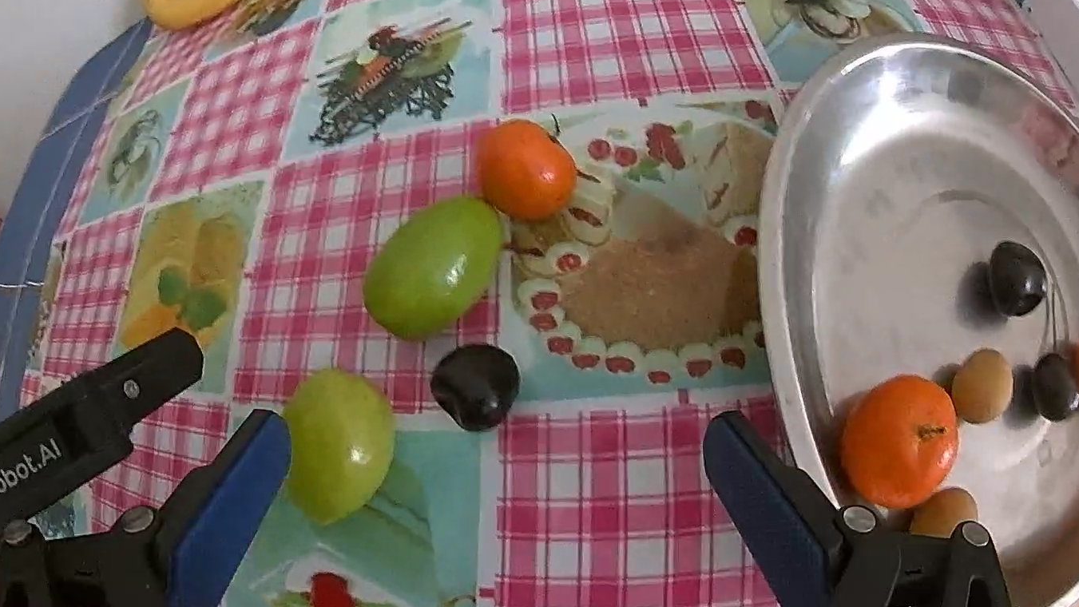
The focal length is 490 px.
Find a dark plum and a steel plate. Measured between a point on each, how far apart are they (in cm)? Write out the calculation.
Dark plum: pixel (474, 386), depth ≈ 14.3 cm
Steel plate: pixel (856, 85), depth ≈ 13.7 cm
Gap across the image ≈ 17.6 cm
Depth gap = 14.3 − 13.7 = 0.6 cm
Straight-line distance = √(gap across the image² + depth gap²) = √(17.6² + 0.6²) = 17.6 cm
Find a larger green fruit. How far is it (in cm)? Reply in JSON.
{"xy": [434, 265], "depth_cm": 15.1}
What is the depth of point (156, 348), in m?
0.117
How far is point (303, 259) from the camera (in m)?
0.206
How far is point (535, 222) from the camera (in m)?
0.182
